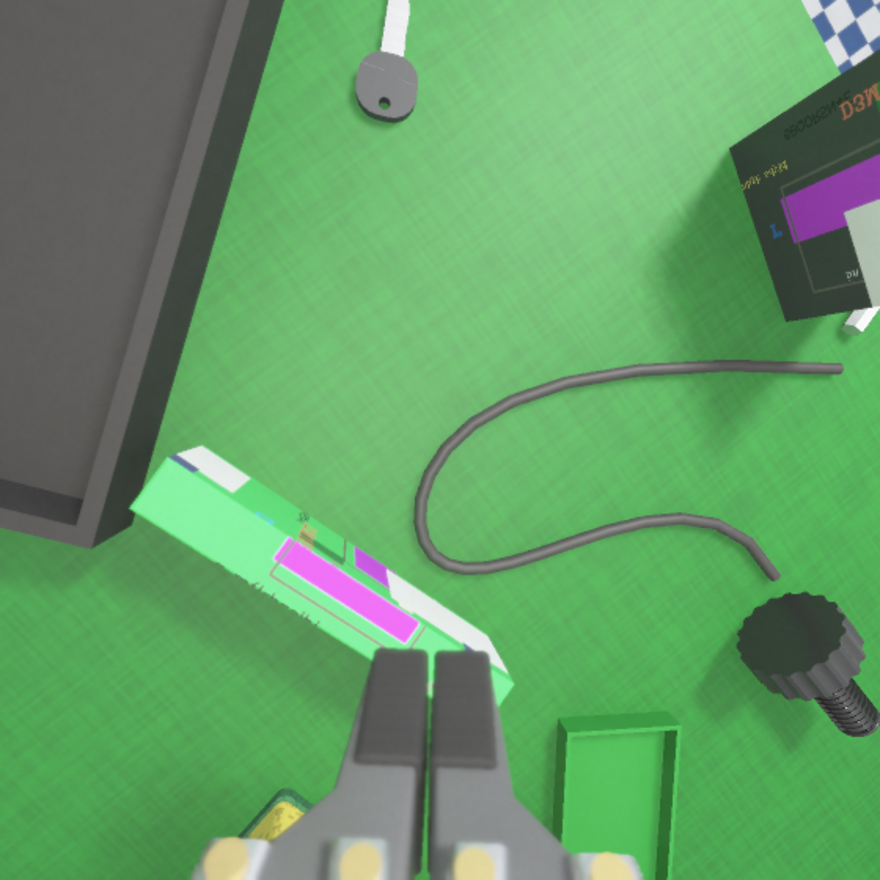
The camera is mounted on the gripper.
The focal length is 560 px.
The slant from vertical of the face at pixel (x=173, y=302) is 0°.
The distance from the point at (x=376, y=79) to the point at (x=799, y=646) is 240 millimetres.
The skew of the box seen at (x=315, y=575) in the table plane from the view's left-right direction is 36°.
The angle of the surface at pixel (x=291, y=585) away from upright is 90°.
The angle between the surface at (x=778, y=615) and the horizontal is 90°.
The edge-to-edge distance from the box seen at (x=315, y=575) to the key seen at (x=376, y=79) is 122 millimetres.
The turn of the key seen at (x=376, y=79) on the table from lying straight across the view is 81°.
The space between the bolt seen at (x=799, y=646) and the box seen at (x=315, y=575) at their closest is 94 millimetres.
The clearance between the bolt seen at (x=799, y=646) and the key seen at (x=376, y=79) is 224 millimetres.
